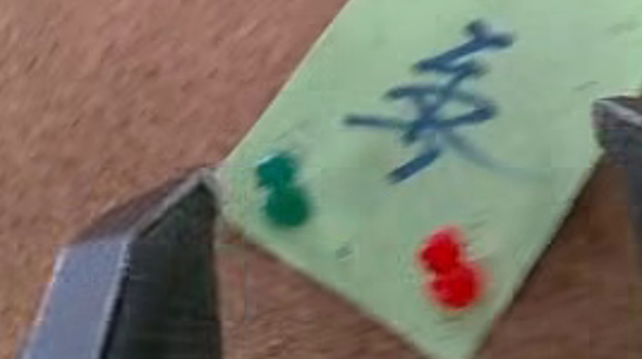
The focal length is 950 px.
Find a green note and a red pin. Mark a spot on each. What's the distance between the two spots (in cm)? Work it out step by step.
Green note: pixel (461, 125), depth: about 15.7 cm
Red pin: pixel (449, 266), depth: about 14.4 cm
Gap in the image plane: about 2.2 cm
Depth gap = 15.7 - 14.4 = 1.3 cm
Total distance = sqrt(gap in the image plane^2 + depth gap^2) = sqrt(2.2^2 + 1.3^2) = 2.6 cm
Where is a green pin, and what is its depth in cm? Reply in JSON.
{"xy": [283, 192], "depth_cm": 15.5}
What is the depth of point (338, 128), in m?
0.161
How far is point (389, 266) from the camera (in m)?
0.147
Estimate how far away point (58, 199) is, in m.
0.163
